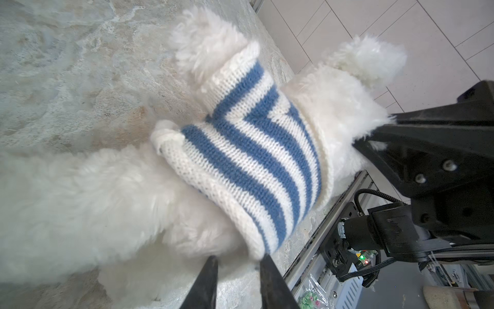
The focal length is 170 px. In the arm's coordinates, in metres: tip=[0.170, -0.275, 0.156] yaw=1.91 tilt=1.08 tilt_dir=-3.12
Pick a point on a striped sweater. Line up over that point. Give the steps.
Striped sweater: at (246, 156)
Spot straight below the gripper: (236, 264)
Offset right in the image ≈ -0.014 m, after correcting for the viewing angle (in raw pixels, the point is right of the landing spot)
Offset up in the image ≈ 0.041 m
Image right, in the arm's axes = (cos(yaw), sin(yaw)) = (cos(1.91), sin(1.91)) = (-0.333, 0.943)
Image up, in the arm's axes = (-sin(yaw), cos(yaw)) = (-0.943, -0.333)
Move = offset right × image right + offset up × image up = -0.014 × (-0.333, 0.943) + 0.041 × (-0.943, -0.333) = (-0.034, -0.027) m
Goal = tip + move = (0.170, -0.275) + (-0.034, -0.027) = (0.136, -0.302) m
Distance to move = √((-0.034)² + (-0.027)²) = 0.043 m
Lined up before moving (within 0.02 m)? 0.043 ≥ 0.02, so no
